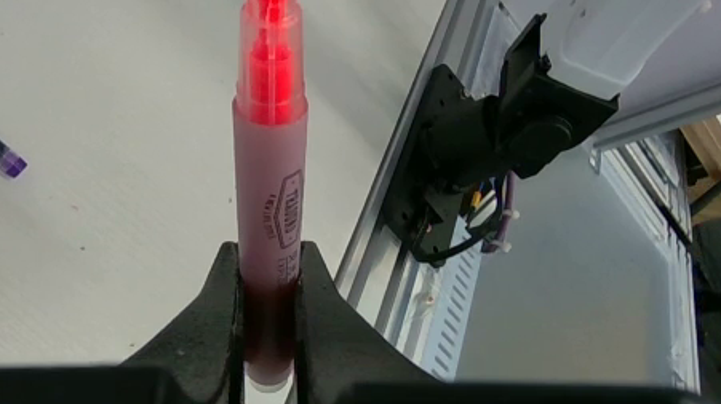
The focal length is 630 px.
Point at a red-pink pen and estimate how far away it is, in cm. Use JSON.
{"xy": [270, 104], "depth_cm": 8.8}
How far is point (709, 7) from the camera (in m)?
0.65
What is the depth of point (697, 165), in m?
1.04
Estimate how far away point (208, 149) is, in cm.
37.4
